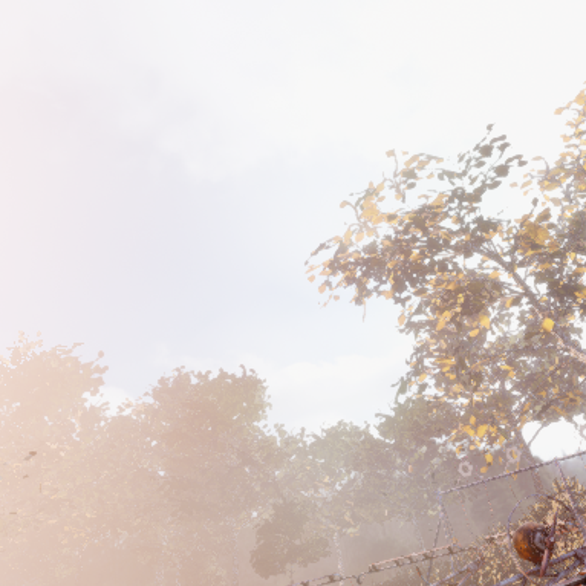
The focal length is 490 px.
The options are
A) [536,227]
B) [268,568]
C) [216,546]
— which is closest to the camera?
[536,227]

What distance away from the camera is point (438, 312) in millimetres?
34728

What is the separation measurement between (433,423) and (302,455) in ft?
60.1

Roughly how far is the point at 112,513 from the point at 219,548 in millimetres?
16923

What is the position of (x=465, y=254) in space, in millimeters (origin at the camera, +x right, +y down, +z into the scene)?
(12076, -2648, 32335)

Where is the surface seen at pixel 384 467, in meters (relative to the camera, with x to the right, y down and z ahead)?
(12.05, 21.91, 61.54)

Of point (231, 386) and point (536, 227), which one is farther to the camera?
point (231, 386)

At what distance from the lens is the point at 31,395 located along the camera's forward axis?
224 ft

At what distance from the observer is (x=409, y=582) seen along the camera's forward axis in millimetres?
40755

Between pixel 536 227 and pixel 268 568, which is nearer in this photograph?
pixel 536 227

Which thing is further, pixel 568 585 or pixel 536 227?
pixel 536 227

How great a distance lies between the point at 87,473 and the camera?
63857mm

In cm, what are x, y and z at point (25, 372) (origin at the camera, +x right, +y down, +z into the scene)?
(-3218, 963, 6536)

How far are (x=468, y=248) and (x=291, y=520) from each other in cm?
2983

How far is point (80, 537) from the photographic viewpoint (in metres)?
75.7

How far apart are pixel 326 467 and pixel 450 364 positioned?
3980 cm

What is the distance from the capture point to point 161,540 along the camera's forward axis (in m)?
78.2

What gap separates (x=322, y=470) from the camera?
222 ft

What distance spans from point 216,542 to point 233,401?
91.6 feet

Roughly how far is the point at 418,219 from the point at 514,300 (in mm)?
7894

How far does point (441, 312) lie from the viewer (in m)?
34.7

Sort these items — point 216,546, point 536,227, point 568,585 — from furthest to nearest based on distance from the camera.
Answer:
point 216,546, point 536,227, point 568,585

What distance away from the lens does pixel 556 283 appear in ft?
88.6
